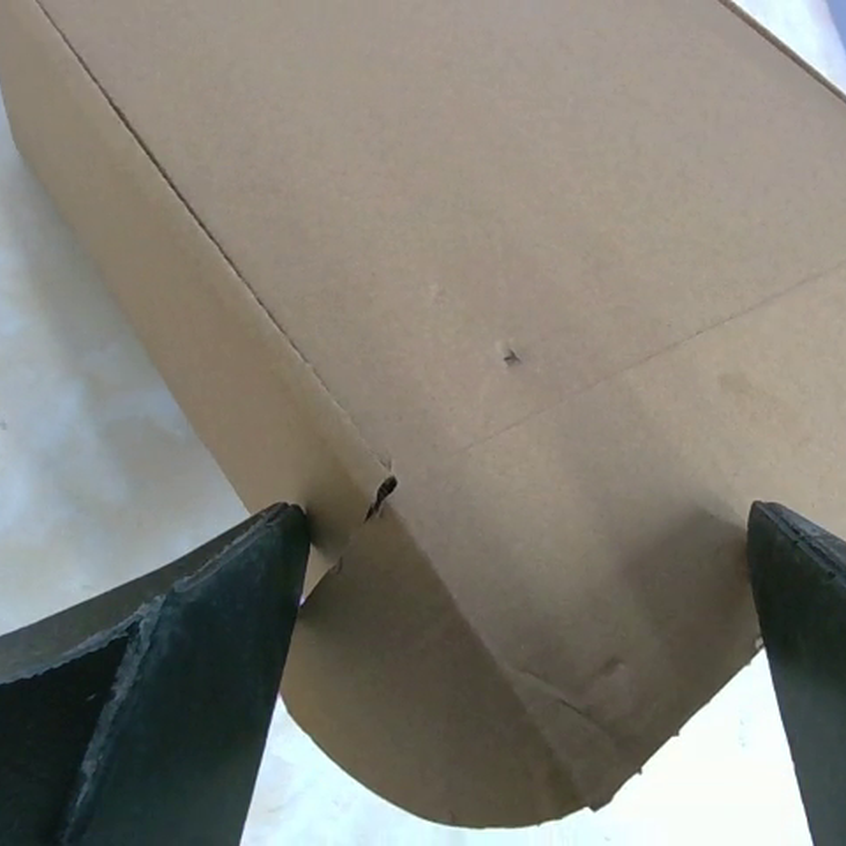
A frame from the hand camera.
Moving straight along its axis, the tool tip reaches the level of the plain brown cardboard @ (536, 268) after 0.052 metres.
